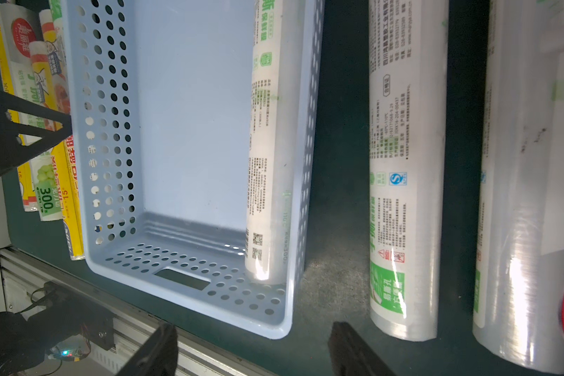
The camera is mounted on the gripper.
[request] Sideways adjustment for the white roll at (408, 25)? Measure in mm. Just the number. Use signs: + is right.
[reply] 99
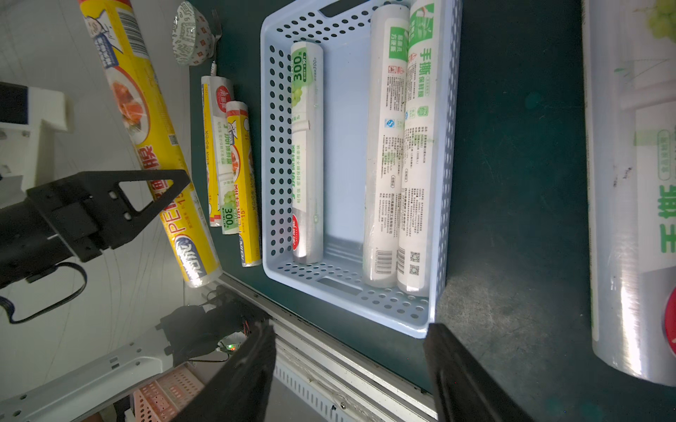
[request] Sideways adjustment for the light blue basket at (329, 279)? Measure in mm. Just the number. Count right as positive.
[reply] -26
